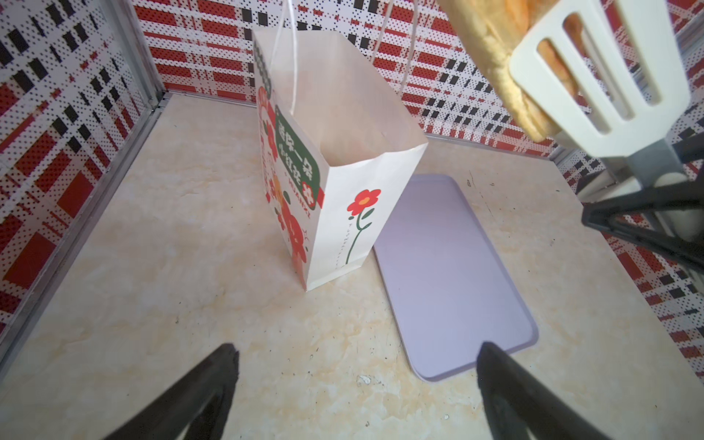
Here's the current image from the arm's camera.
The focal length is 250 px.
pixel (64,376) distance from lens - 28.4 cm
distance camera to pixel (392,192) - 27.5 cm
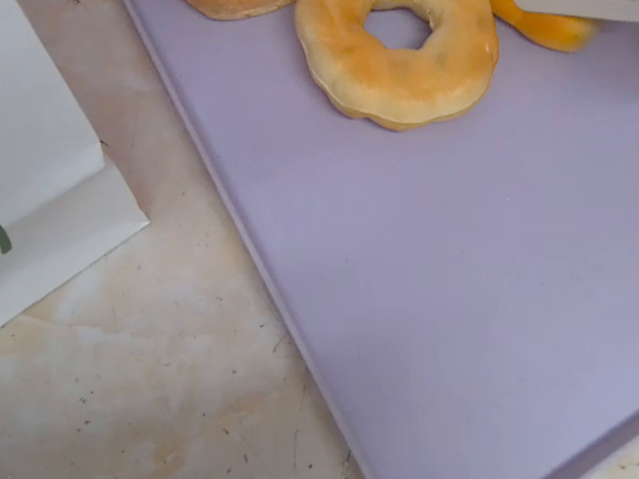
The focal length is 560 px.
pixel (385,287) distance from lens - 26.0 cm
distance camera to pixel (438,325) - 25.1 cm
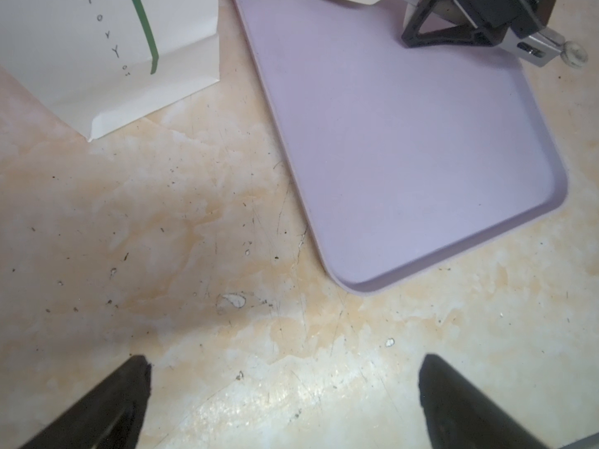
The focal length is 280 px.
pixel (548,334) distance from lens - 26.9 cm
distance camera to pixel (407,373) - 22.7 cm
